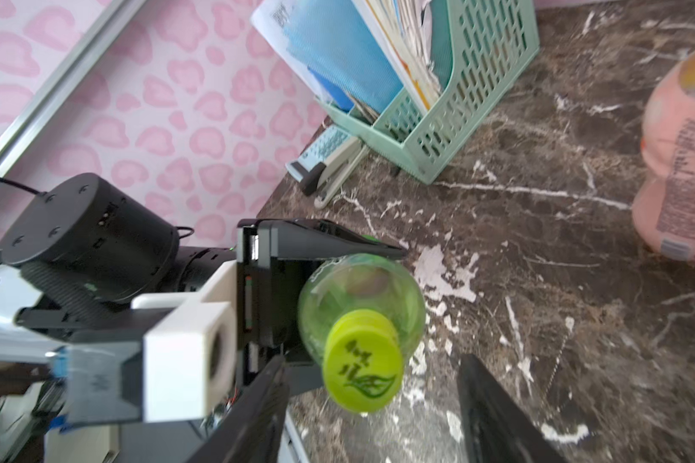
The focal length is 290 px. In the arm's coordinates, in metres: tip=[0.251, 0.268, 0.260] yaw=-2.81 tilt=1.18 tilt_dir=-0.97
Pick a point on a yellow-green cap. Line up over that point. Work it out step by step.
Yellow-green cap: pixel (364, 370)
Spot straight below the gripper: (382, 374)
Gap right in the picture ≈ -0.006 m
Gap up in the picture ≈ 0.002 m
Picture right, in the arm's axes = (cos(yaw), sin(yaw)) = (cos(-2.81), sin(-2.81)) = (-0.946, -0.326)
Picture up, in the arm's axes = (-sin(yaw), cos(yaw)) = (0.326, -0.946)
Move = gap right × picture right + gap up × picture up = -0.006 × (-0.946, -0.326) + 0.002 × (0.326, -0.946) = (0.006, 0.000) m
Goal = tip + move = (0.251, 0.268) + (0.006, 0.000) = (0.257, 0.268) m
Distance to move = √(0.006² + 0.000²) = 0.006 m
Lined up to begin with (within 0.02 m)? 0.006 < 0.02, so yes
